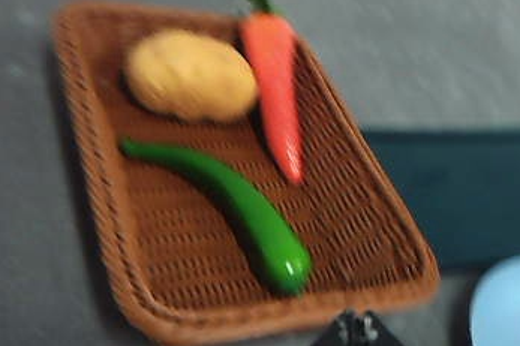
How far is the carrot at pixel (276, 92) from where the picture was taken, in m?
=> That's 0.512 meters.
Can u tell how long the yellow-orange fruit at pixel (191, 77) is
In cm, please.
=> Somewhere around 9.4 centimeters.
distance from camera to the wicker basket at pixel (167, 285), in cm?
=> Depth: 40.0 centimeters.
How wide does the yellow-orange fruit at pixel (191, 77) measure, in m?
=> Something like 0.065 meters.
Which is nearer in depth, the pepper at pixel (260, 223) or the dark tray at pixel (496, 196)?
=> The closer one is the pepper.
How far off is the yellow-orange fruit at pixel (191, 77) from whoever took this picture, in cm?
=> Its depth is about 47.3 centimeters.
